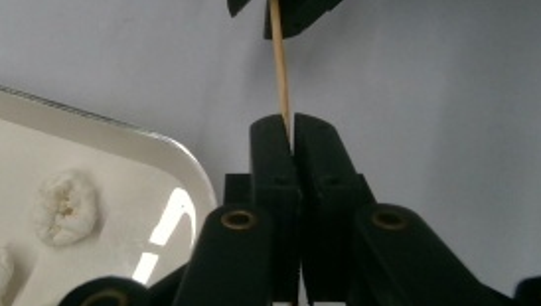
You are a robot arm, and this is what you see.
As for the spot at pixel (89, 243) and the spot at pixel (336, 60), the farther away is the spot at pixel (336, 60).
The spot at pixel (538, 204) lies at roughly 15.6 centimetres from the camera.
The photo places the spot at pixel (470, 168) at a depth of 15.9 centimetres.
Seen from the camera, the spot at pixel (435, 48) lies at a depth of 17.1 centimetres.
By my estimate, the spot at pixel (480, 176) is 15.8 centimetres from the camera.
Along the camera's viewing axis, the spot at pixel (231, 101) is 16.4 centimetres out.
